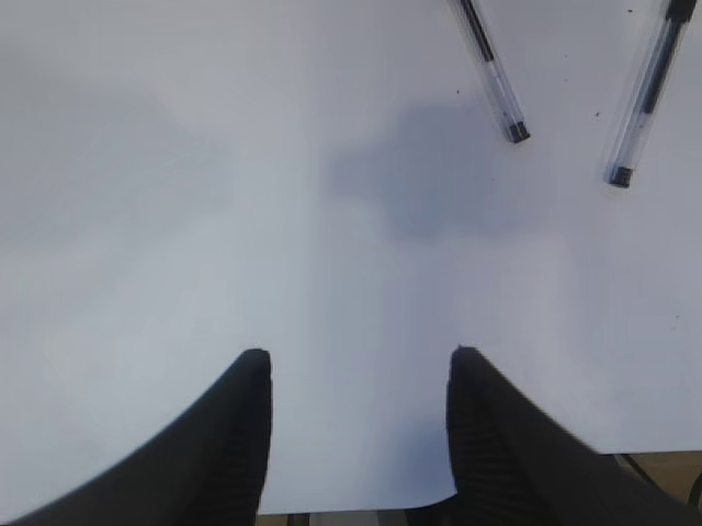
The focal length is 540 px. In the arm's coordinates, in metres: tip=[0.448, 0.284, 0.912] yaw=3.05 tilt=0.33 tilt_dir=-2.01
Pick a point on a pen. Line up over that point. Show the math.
Pen: at (630, 159)
Going straight down, the gripper lands at: (324, 293)
Offset right in the picture ≈ 0.149 m
Offset up in the picture ≈ 0.066 m
Picture right, in the arm's axes = (cos(yaw), sin(yaw)) = (cos(3.05), sin(3.05)) = (-0.996, 0.091)
Picture up, in the arm's axes = (-sin(yaw), cos(yaw)) = (-0.091, -0.996)
Move = offset right × picture right + offset up × picture up = 0.149 × (-0.996, 0.091) + 0.066 × (-0.091, -0.996) = (-0.154, -0.052) m
Goal = tip + move = (0.448, 0.284) + (-0.154, -0.052) = (0.294, 0.232) m
Length of the move = √((-0.154)² + (-0.052)²) = 0.163 m
Lined up before moving (within 0.02 m)? 0.163 ≥ 0.02, so no
